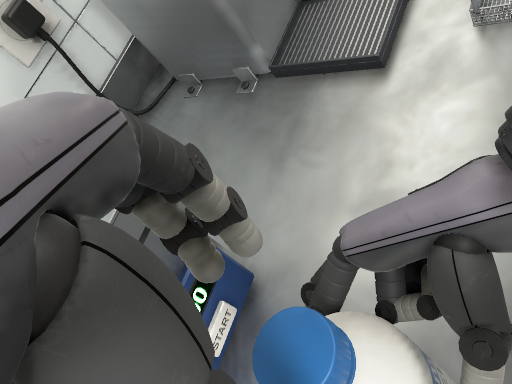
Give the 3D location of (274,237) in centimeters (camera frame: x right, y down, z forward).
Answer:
(1.8, 4.5, 47.8)

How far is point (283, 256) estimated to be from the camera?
1.511 ft

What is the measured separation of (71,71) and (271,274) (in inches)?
16.78

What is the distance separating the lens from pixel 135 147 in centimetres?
11.6

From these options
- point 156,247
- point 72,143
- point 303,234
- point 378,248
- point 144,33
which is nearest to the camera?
point 72,143

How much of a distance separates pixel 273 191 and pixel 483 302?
1.035ft

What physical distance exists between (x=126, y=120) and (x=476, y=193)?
0.499ft

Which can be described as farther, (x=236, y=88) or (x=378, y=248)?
(x=236, y=88)

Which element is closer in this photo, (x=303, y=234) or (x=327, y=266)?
(x=327, y=266)

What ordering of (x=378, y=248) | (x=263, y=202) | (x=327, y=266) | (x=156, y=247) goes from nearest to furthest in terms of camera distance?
(x=378, y=248) → (x=327, y=266) → (x=156, y=247) → (x=263, y=202)

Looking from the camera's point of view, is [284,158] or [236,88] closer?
[284,158]

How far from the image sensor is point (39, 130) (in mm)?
86

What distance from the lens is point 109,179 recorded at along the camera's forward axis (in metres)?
0.10

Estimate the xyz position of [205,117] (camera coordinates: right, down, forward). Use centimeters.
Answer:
(-6.7, -9.9, 64.3)

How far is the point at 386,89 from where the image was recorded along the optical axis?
498mm

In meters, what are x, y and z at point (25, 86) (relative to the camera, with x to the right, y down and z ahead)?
(-0.298, -0.137, 0.628)

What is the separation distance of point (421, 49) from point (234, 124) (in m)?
0.23

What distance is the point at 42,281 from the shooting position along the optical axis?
0.07 meters

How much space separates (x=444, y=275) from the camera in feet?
0.70

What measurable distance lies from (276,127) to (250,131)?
0.121ft

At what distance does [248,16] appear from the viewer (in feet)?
1.83

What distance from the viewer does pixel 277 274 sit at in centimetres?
45.4

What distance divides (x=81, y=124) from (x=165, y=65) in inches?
23.92
